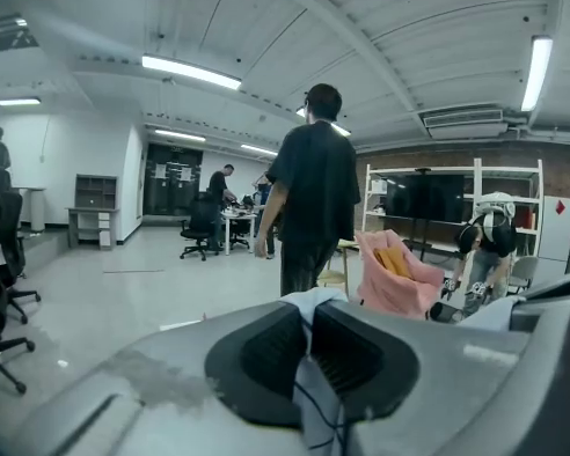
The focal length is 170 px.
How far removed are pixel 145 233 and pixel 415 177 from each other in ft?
18.259

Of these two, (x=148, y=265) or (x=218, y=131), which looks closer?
(x=148, y=265)

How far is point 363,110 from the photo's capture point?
7.863 feet

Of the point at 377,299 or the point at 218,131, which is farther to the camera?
the point at 218,131

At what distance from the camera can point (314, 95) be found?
0.786 metres

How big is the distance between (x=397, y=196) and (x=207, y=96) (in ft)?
11.925

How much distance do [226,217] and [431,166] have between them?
12.636ft

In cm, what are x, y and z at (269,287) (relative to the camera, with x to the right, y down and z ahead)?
(-19.5, 72.8, 209.9)

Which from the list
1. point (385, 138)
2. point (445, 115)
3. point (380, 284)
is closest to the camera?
point (380, 284)

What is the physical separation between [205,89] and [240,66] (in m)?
0.707

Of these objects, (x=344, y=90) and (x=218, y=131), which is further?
(x=218, y=131)

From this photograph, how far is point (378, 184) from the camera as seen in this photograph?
289.3cm

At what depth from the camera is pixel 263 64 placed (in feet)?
5.354

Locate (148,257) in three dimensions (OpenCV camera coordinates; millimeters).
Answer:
(-2150, 508, 2431)

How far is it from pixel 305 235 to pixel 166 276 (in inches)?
81.33

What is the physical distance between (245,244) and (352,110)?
3.442m

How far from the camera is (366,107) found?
2268 mm

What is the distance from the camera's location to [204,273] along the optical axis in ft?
7.379

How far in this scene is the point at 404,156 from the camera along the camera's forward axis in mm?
2842

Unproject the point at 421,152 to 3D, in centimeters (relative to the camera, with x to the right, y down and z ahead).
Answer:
(260.3, -141.7, 255.4)

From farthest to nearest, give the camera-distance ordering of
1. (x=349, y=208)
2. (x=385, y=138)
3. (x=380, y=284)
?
(x=385, y=138)
(x=380, y=284)
(x=349, y=208)

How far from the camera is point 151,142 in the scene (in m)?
3.906

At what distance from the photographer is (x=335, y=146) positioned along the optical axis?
0.764 meters
